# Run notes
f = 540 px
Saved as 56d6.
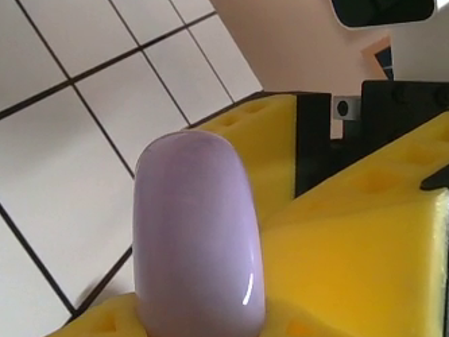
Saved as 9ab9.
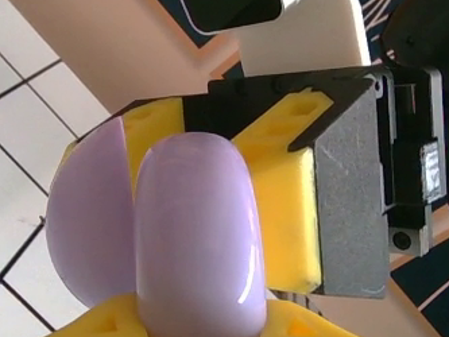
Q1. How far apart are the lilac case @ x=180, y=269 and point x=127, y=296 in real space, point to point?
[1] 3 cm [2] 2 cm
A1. 2

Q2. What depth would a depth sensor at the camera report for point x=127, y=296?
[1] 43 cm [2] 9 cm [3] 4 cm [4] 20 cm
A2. 2

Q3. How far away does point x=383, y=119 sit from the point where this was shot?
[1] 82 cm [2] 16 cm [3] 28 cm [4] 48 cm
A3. 2

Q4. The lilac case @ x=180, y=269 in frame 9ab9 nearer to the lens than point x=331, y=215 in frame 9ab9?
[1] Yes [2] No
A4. 1

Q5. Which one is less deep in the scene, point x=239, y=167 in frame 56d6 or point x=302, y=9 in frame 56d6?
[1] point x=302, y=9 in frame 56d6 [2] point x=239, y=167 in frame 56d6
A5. 2

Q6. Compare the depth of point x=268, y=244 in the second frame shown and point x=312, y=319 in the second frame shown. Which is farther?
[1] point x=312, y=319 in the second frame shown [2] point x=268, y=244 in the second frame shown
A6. 2

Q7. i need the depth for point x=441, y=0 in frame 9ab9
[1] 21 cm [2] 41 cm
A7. 1

